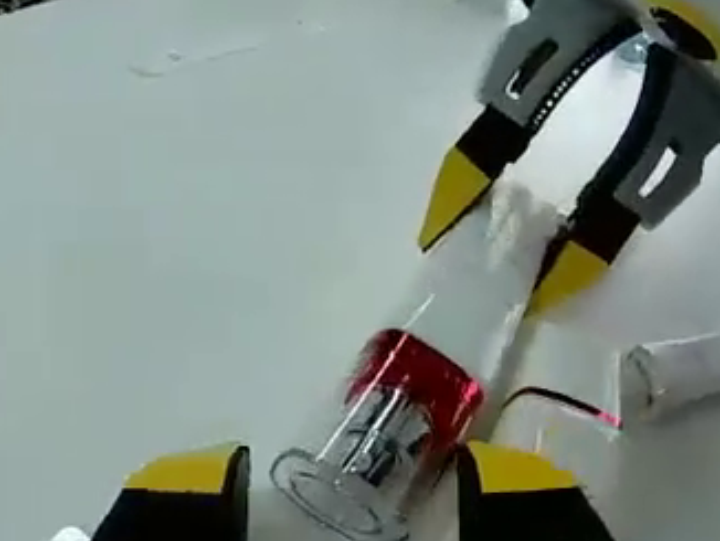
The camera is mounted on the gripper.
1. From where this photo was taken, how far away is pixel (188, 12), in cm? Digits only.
56
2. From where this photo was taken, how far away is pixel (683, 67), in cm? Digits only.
12
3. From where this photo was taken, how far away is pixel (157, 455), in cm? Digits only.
13
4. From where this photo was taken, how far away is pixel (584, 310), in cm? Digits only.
21
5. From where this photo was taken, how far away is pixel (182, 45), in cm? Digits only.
44
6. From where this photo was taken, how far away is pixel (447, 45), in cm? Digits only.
56
